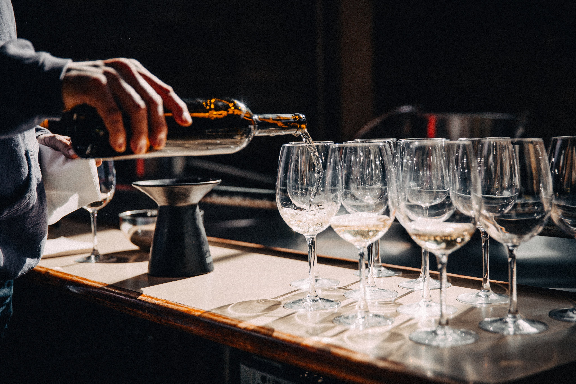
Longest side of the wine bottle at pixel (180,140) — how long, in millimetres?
Approximately 285 mm.

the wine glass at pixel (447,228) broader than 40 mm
Yes

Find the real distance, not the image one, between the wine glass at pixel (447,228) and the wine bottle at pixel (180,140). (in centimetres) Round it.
I get 30 cm.

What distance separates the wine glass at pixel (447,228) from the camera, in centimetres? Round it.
78 cm from the camera.

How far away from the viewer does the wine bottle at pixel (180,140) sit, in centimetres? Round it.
It's about 84 cm away.

